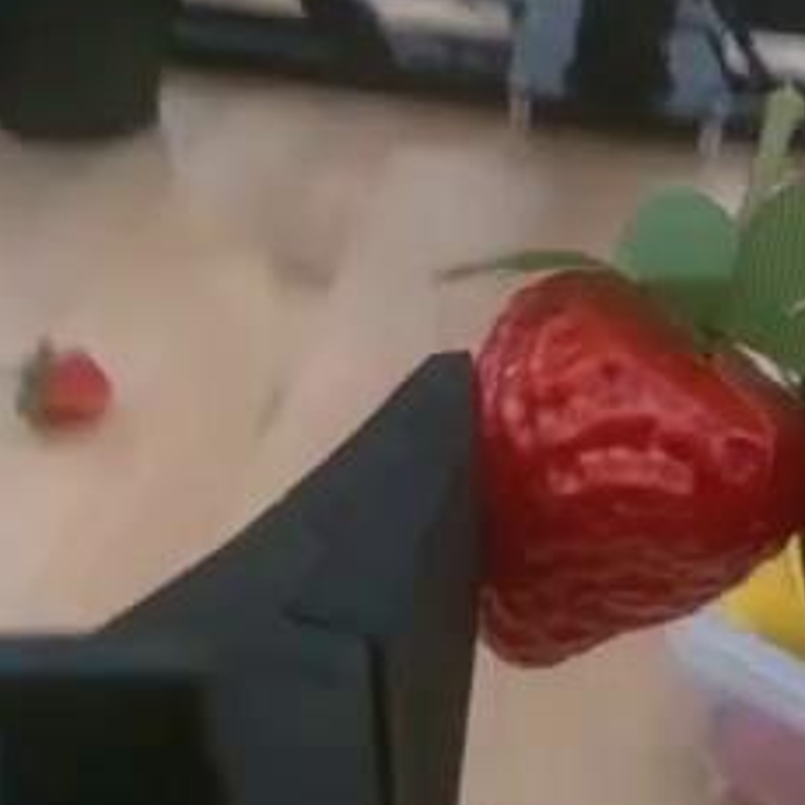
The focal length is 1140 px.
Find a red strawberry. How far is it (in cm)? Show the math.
Location: (645, 453)
Opposite edges: (640, 290), (649, 626)
Size in the image = √((649 - 640)² + (626 - 290)²) = 336 px
Physical size ≈ 2.9 cm
Depth = focal length × physical size / size in the image = 1140 × 2.9 / 336 = 9.8 cm
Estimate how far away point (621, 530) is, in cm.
9.1
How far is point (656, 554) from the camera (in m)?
0.091
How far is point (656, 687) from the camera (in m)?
0.316
